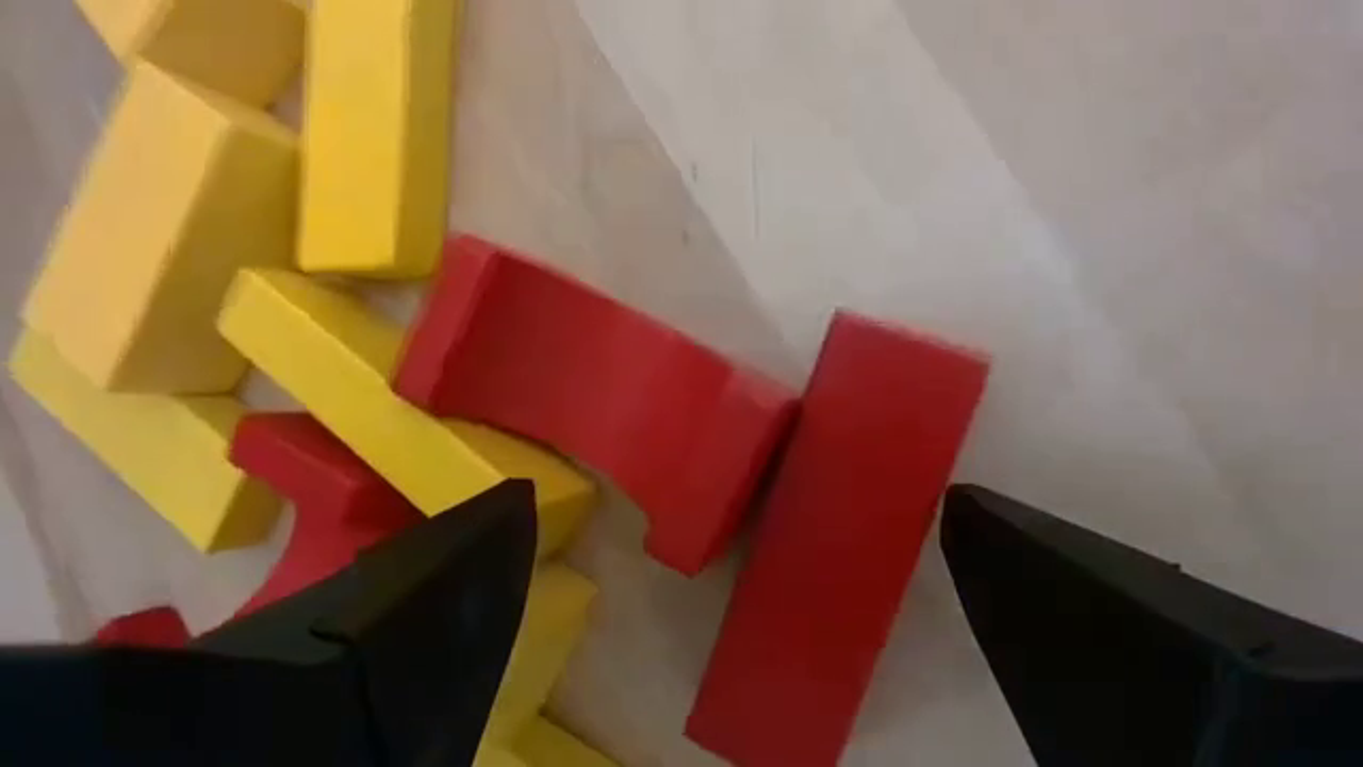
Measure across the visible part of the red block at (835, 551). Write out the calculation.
Real size ≈ 2.3 cm
Edges: (760, 524), (907, 578)
Apparent size = √((907 − 760)² + (578 − 524)²) = 157 px
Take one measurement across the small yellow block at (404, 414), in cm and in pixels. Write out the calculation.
Real size ≈ 8.2 cm
Edges: (234, 279), (563, 541)
Apparent size = √((563 − 234)² + (541 − 279)²) = 421 px
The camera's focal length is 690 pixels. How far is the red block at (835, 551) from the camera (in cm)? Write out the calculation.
Distance = focal length × real size ÷ apparent size = 690 × 2.3 ÷ 157 = 10.1 cm
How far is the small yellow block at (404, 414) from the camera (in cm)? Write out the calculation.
Distance = focal length × real size ÷ apparent size = 690 × 8.2 ÷ 421 = 13.4 cm
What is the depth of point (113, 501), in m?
0.177
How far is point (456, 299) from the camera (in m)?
0.114
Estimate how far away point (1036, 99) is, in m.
0.114
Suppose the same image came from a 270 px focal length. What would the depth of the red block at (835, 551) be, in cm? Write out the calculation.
Distance = focal length × real size ÷ apparent size = 270 × 2.3 ÷ 157 = 4.0 cm
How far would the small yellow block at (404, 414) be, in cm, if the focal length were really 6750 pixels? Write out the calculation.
Distance = focal length × real size ÷ apparent size = 6750 × 8.2 ÷ 421 = 131.5 cm
